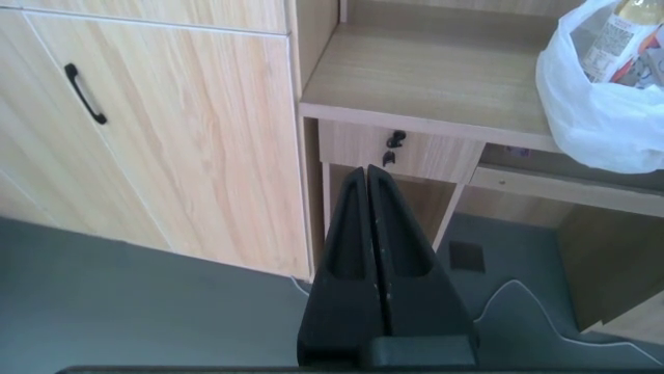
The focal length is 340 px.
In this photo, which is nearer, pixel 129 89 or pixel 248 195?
pixel 129 89

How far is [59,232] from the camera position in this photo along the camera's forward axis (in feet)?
3.868

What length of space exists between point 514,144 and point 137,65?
0.649 meters

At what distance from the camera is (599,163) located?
491 mm

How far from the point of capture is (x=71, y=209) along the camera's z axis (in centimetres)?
100.2

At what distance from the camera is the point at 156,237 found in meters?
1.011

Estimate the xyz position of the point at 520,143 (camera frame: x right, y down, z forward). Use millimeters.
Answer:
(311, -80, 550)

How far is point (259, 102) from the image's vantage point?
0.582m

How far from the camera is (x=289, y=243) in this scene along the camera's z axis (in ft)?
2.936

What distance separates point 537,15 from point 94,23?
0.932m

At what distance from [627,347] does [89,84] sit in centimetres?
153.6

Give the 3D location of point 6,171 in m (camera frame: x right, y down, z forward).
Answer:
(-0.893, -0.058, 0.919)

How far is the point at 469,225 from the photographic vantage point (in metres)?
1.247

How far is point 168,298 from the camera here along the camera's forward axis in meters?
1.040

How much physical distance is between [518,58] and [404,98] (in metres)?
0.293

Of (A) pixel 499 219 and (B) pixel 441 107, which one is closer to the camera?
(B) pixel 441 107

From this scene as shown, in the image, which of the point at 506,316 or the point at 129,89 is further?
the point at 506,316

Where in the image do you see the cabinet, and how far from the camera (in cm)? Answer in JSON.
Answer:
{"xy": [177, 135], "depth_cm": 67.2}
